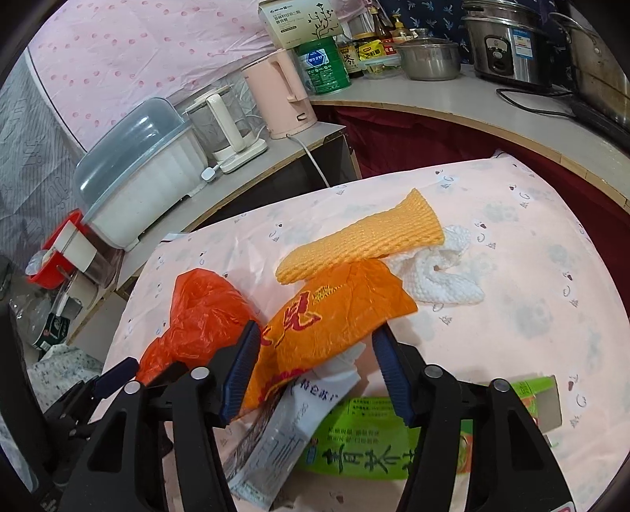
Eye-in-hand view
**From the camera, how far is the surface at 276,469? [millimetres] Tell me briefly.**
93mm or so.

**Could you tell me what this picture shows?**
A black gripper reaches over a pale patterned tablecloth holding orange bags, a yellow textured item and some packets, with kitchen counters and appliances behind.

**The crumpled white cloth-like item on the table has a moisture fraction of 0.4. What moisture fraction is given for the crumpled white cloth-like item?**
0.4

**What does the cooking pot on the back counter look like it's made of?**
Shiny metal

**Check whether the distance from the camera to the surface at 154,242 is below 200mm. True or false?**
false

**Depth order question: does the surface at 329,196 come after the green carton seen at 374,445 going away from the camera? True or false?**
true

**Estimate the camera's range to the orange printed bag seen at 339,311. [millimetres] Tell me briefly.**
I'd say 112mm.

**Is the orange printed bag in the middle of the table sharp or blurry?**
Sharp

